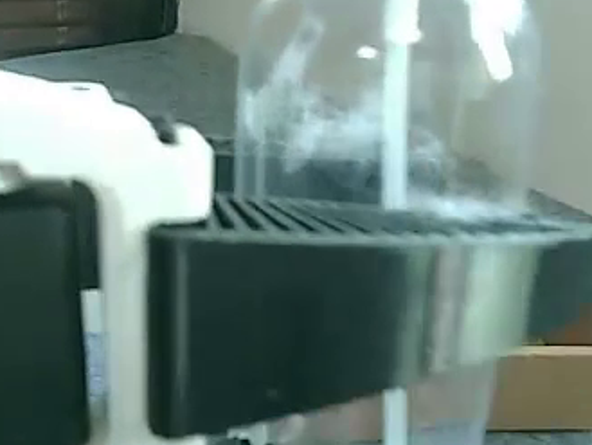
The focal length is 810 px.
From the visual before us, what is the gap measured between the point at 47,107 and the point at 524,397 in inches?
10.38

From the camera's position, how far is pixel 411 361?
0.091m

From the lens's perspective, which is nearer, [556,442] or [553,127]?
[556,442]

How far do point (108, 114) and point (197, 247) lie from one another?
0.016m

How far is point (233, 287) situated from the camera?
8.2cm

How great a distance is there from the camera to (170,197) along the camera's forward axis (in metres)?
0.084

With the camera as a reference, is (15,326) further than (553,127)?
No

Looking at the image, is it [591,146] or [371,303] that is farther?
[591,146]

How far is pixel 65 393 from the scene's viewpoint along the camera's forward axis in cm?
8.5

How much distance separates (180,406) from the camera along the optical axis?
8.4 cm

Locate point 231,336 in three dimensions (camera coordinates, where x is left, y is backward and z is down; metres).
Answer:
(0.007, -0.083, 0.012)

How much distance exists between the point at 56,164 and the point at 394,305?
0.038m

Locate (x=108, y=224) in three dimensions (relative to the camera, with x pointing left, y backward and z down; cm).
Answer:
(1.9, -8.3, 0.0)

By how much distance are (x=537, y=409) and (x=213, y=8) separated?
1.763ft

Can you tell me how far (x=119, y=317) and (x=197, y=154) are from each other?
1.9cm

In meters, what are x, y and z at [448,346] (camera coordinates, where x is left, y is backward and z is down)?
(-0.018, -0.093, 0.014)

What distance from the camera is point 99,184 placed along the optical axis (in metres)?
0.082

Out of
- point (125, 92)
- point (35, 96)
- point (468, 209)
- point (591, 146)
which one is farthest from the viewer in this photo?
point (125, 92)

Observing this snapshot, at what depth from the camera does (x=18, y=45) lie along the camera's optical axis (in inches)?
27.77

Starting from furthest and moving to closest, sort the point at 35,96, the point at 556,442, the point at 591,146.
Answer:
the point at 591,146 > the point at 556,442 > the point at 35,96

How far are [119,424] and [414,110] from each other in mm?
57

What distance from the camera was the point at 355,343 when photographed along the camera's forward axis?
3.47 inches

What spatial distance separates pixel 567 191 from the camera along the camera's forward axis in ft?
1.713
